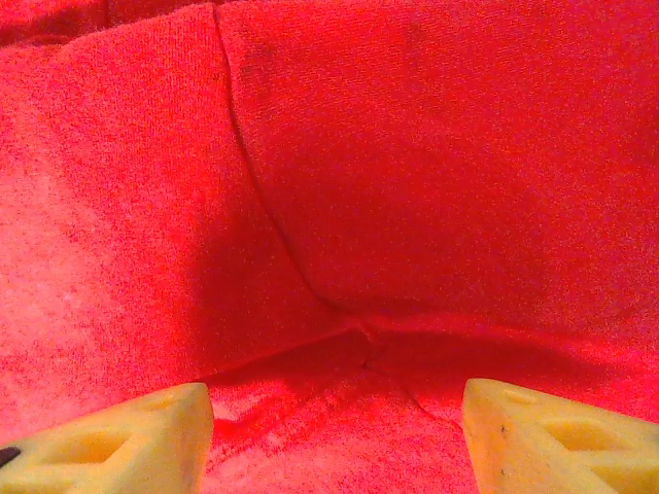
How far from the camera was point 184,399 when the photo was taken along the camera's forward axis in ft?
0.265

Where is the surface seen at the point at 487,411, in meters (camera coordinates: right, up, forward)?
(0.031, -0.033, 0.080)

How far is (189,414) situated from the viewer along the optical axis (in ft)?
0.267

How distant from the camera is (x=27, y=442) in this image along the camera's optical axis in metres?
0.067

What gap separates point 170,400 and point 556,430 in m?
0.074

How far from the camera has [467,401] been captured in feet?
0.299

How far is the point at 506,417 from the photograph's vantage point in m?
0.073

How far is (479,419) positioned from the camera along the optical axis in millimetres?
84

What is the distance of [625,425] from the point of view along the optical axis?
0.222ft

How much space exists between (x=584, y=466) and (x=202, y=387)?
72 mm

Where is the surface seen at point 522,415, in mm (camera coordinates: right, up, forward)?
(34, -30, 72)

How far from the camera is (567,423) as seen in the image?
71 millimetres

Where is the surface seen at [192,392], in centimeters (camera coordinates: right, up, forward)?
(-3.0, -3.1, 8.4)

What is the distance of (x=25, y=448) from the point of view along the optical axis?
0.212ft
